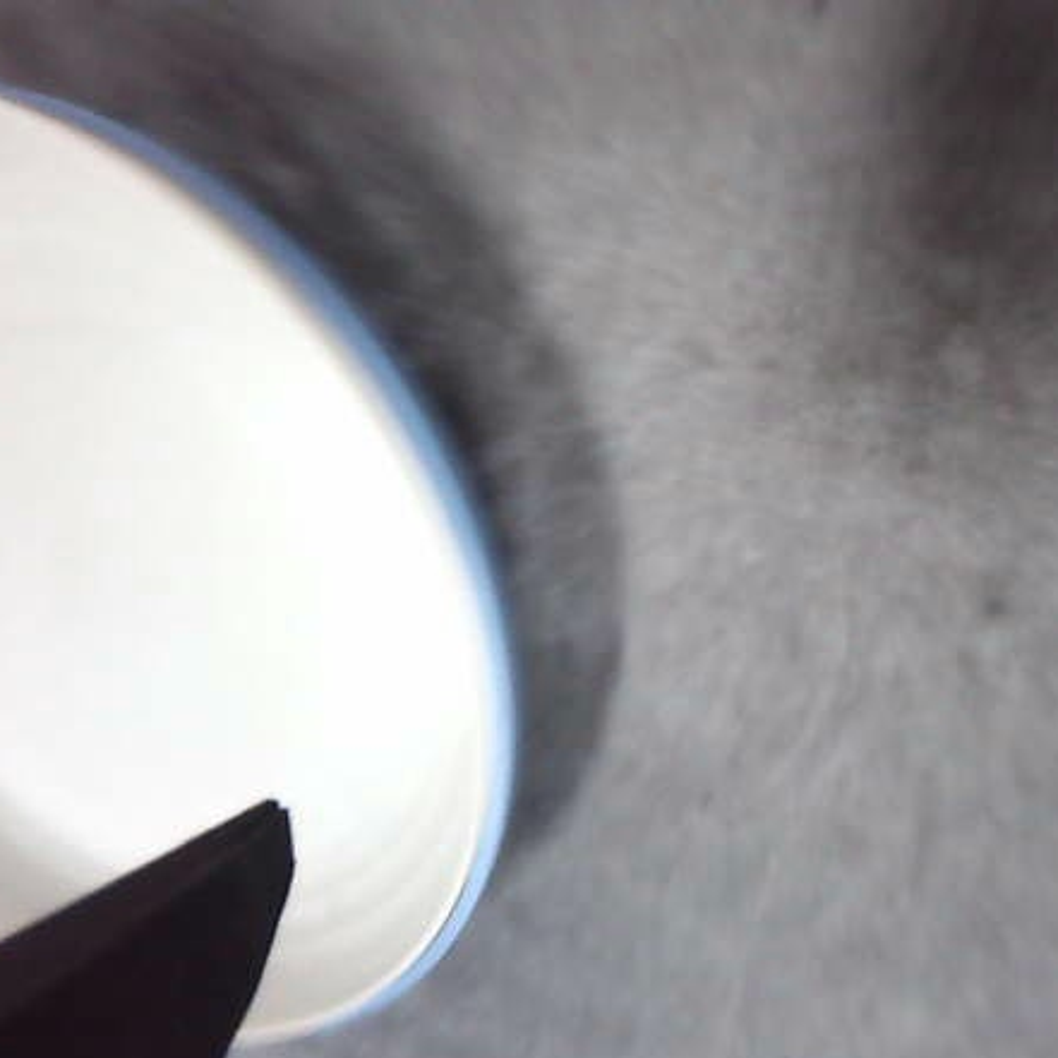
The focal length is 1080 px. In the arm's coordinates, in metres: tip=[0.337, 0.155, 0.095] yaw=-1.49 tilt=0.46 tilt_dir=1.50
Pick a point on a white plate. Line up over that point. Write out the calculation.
White plate: at (145, 579)
Spot straight below the gripper: (876, 638)
Offset right in the image ≈ -0.157 m
Offset up in the image ≈ -0.008 m (measured in the arm's xy plane; from this camera angle, the point appears above the landing spot)
Image right, in the arm's axes = (cos(yaw), sin(yaw)) = (cos(-1.49), sin(-1.49)) = (0.081, -0.997)
Image up, in the arm's axes = (-sin(yaw), cos(yaw)) = (0.997, 0.081)
Move = offset right × image right + offset up × image up = -0.157 × (0.081, -0.997) + (-0.008) × (0.997, 0.081) = (-0.021, 0.156) m
Goal = tip + move = (0.337, 0.155) + (-0.021, 0.156) = (0.316, 0.311) m
Distance to move = √((-0.021)² + 0.156²) = 0.157 m
Lined up to begin with (within 0.02 m)? 0.157 ≥ 0.02, so no
